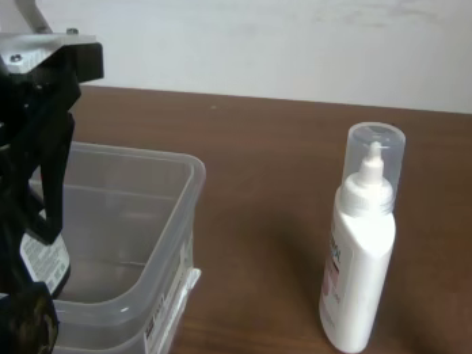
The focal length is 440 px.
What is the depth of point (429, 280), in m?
0.337
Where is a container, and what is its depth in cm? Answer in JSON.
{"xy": [130, 187], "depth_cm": 30.0}
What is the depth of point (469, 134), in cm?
56.1
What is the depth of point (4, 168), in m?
0.189
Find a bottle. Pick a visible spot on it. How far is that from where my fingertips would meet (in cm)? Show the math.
Where the fingertips would meet: pixel (266, 306), depth ≈ 9.5 cm
Bottle: pixel (362, 225), depth ≈ 23.6 cm
Forward = object depth - fingertip depth = 23.6 - 9.5 = 14.1 cm
Right of the fingertips ≈ 5.1 cm
Down from the fingertips ≈ 0.8 cm
Distance = √(forward² + right² + down²) = √(14.1² + 5.1² + 0.8²) = 15.0 cm
